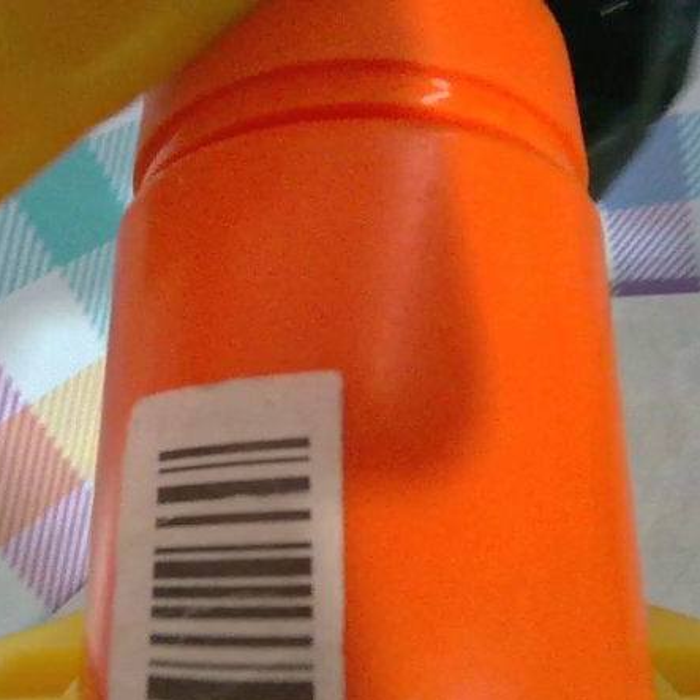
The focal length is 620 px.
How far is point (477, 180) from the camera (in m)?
0.054
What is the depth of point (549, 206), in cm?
5.7
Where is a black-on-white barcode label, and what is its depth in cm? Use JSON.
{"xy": [226, 664], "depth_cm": 4.7}
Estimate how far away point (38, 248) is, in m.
0.539
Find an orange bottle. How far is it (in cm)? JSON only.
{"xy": [364, 209], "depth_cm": 5.2}
